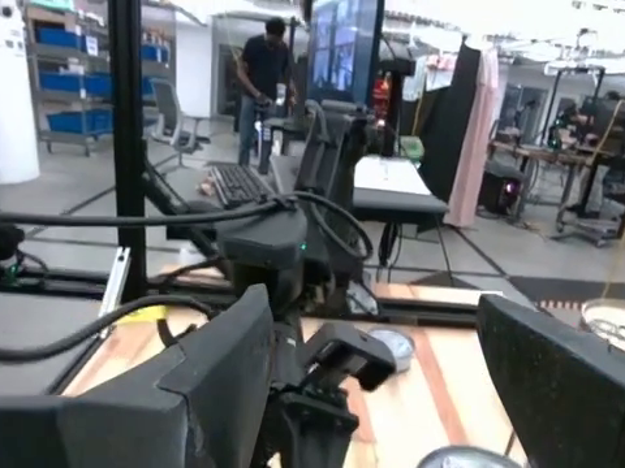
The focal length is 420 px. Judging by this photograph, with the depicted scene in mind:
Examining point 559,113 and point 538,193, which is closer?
point 559,113

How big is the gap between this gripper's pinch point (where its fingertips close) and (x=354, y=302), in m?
0.72

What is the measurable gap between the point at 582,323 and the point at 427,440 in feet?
1.15

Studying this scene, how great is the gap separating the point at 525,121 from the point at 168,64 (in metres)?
4.32

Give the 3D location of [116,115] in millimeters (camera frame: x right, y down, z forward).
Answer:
(-299, -183, 669)

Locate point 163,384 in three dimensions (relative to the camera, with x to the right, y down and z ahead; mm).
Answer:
(-21, 22, 63)

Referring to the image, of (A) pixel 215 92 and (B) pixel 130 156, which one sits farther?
(A) pixel 215 92

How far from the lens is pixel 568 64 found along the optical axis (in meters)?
4.88

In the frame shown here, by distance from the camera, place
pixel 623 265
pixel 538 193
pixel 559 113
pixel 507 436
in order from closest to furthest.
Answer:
pixel 507 436, pixel 623 265, pixel 559 113, pixel 538 193

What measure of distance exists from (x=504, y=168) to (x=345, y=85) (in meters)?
4.62

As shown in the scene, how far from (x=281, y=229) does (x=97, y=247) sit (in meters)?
3.08

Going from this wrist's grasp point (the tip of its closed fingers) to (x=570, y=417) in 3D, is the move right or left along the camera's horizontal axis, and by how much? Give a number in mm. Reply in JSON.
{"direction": "right", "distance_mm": 25}

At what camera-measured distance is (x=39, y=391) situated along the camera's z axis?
0.56 metres

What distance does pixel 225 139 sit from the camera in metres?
4.91

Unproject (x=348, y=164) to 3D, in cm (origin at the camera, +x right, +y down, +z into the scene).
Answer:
(4.3, -8.2, 49.9)

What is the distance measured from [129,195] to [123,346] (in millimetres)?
240

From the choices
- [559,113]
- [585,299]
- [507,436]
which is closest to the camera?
[507,436]

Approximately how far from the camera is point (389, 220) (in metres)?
1.17

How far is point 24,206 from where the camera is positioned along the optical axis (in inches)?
143.77

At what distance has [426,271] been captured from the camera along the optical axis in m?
3.33

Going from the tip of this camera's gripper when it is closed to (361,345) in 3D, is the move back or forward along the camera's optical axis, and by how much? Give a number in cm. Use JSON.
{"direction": "forward", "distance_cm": 14.9}

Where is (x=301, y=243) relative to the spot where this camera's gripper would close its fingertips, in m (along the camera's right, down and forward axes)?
(-0.026, -0.012, 0.210)

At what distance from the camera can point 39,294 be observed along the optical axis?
76.3cm

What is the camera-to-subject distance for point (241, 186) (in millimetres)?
1281

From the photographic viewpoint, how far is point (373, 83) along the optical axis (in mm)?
950

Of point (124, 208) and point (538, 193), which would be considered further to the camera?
point (538, 193)

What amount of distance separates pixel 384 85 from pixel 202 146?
3487mm
